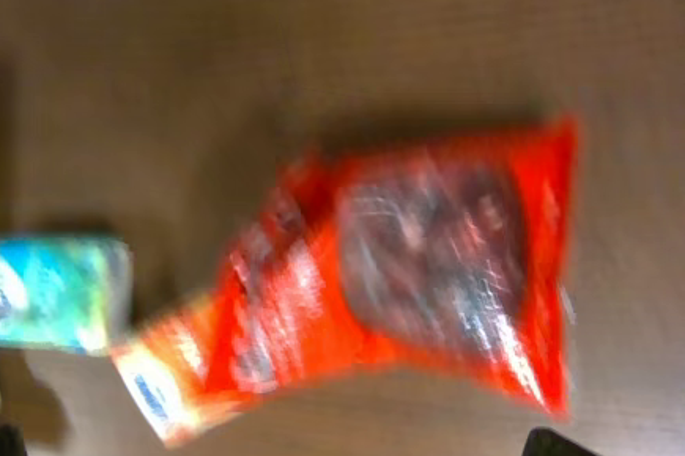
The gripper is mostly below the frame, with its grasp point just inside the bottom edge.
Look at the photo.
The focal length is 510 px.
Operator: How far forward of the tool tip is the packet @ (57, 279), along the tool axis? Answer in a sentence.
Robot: The remaining forward travel before the fingers are even with the packet @ (57, 279) is 15.5 cm.
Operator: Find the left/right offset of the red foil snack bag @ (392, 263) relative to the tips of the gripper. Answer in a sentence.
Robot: With respect to the gripper tips, the lateral displacement of the red foil snack bag @ (392, 263) is 4.7 cm right.
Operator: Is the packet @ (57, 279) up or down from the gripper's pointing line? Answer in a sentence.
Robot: For pointing at the packet @ (57, 279), the required vertical shift in the gripper frame is down.
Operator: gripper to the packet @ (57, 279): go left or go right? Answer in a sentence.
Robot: To reach the packet @ (57, 279), the hand has to go left.
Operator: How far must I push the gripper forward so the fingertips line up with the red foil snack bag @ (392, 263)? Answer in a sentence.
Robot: In the gripper's forward direction, the gap from the tips to the red foil snack bag @ (392, 263) measures 11.1 cm.
